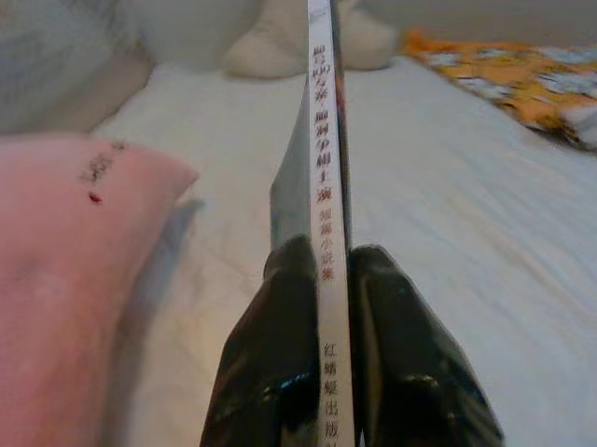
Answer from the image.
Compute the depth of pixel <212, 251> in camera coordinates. That's 39.6 cm.
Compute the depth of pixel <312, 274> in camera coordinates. That's 7.6 cm.
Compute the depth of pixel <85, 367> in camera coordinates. That's 21.6 cm.
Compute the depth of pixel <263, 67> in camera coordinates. That's 95.4 cm.
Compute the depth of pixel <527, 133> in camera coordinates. That's 62.5 cm.
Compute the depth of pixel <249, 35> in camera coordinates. That's 98.1 cm.
